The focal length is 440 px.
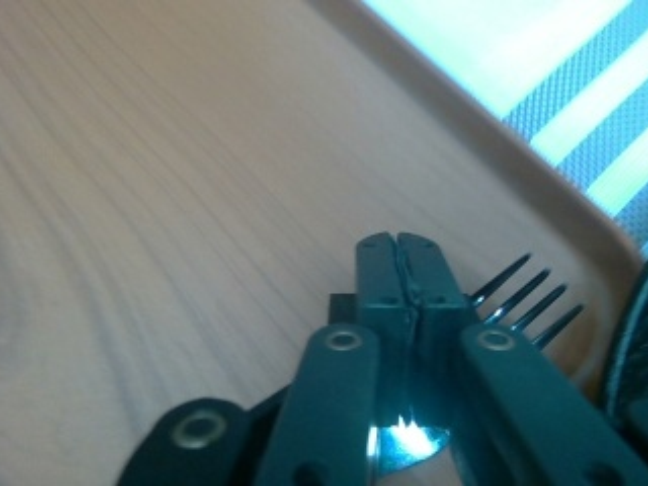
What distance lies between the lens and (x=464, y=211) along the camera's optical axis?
130 millimetres

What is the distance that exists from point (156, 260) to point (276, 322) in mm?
42

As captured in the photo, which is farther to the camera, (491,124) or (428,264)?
(491,124)

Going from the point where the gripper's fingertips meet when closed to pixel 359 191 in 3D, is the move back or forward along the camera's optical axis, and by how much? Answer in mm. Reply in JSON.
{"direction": "forward", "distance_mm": 24}

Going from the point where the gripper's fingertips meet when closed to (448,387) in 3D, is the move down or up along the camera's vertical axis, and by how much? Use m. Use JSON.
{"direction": "down", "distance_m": 0.019}

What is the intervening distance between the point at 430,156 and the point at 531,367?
88 millimetres

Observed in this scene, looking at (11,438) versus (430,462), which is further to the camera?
(11,438)

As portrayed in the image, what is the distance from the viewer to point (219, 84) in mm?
151

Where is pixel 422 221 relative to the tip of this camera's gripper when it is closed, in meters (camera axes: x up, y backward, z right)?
(0.013, -0.020, 0.013)

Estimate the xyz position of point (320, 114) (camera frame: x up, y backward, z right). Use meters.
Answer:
(0.042, -0.144, -0.001)

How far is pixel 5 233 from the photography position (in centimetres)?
14.4

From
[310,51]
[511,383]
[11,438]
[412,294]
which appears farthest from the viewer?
[310,51]

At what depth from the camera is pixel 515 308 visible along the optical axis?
0.397 ft

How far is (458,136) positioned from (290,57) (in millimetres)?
63

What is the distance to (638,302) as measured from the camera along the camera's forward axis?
9.6 centimetres

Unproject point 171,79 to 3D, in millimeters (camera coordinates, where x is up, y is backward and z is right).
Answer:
(56, -154, -52)

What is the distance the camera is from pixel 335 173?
13.8cm

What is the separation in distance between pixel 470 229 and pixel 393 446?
0.068 m

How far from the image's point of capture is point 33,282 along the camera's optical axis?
0.456ft

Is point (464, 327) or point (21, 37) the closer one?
point (464, 327)

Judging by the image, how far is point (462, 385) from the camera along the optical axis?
0.068 m

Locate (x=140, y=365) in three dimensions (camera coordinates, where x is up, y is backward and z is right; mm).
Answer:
(-35, -129, -52)

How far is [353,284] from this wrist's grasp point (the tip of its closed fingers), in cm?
2.0

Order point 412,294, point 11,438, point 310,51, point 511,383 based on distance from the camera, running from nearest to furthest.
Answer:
point 511,383 < point 412,294 < point 11,438 < point 310,51

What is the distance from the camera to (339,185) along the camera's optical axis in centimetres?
13.7

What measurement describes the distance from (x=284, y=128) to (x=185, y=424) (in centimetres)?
10.7

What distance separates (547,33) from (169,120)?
0.132 metres
